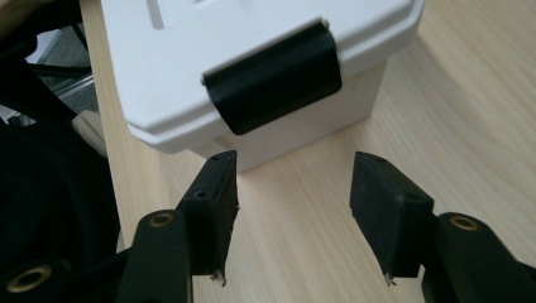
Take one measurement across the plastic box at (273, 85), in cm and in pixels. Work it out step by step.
Physical size ~ 18.1 cm
Edges: (118, 85), (379, 85)
Size in the image = 379 - 118 = 261 px
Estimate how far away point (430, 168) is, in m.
0.241
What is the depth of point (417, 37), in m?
0.279
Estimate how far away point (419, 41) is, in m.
0.278
